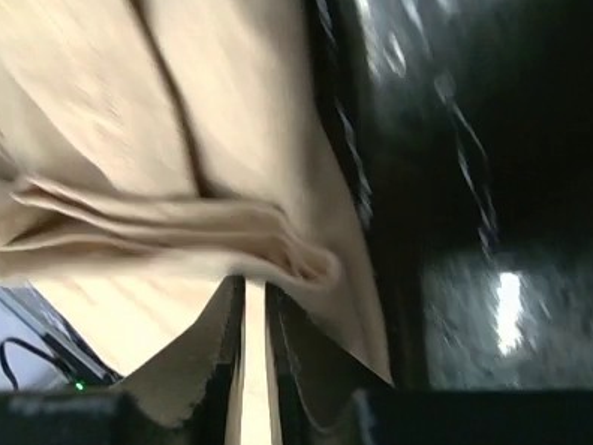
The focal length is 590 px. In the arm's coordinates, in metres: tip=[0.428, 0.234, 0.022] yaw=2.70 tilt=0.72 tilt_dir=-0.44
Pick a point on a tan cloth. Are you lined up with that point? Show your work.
Tan cloth: pixel (102, 27)
Spot straight below the gripper: (284, 257)
Offset right in the image ~ -0.034 m
Offset up in the image ~ 0.062 m
Image right, in the arm's axes = (cos(yaw), sin(yaw)) = (cos(2.70), sin(2.70)) = (-0.904, 0.427)
Image up, in the arm's axes = (-sin(yaw), cos(yaw)) = (-0.427, -0.904)
Move = offset right * image right + offset up * image up = -0.034 * (-0.904, 0.427) + 0.062 * (-0.427, -0.904) = (0.004, -0.071) m
New position = tip + move = (0.428, 0.234) + (0.004, -0.071) = (0.432, 0.163) m
Length of the move = sqrt(0.004**2 + (-0.071)**2) = 0.071 m
Lined up (within 0.02 m)? 0.071 >= 0.02, so no
